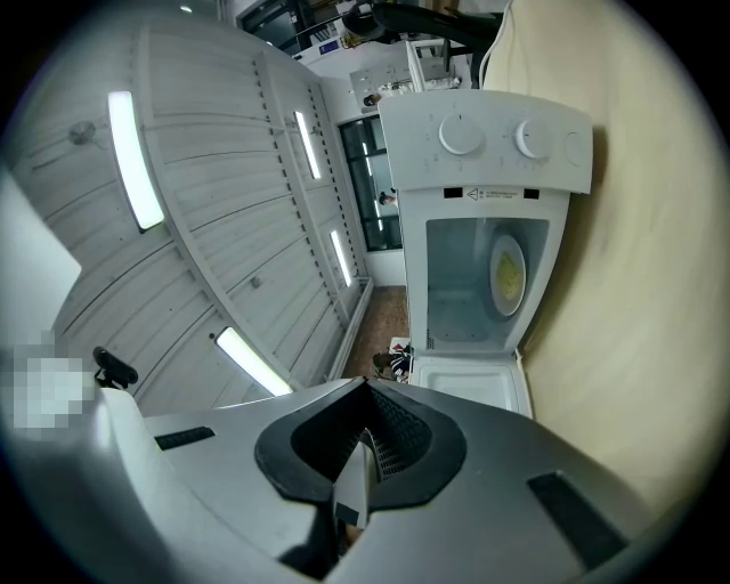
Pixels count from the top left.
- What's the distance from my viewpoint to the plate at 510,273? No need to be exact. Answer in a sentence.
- It's 26cm away.
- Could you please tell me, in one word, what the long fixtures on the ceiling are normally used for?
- Lighting
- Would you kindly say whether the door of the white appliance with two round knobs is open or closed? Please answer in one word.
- Open
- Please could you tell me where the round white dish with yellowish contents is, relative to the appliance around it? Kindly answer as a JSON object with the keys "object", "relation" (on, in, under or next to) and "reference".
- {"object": "plate", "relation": "in", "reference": "microwave"}
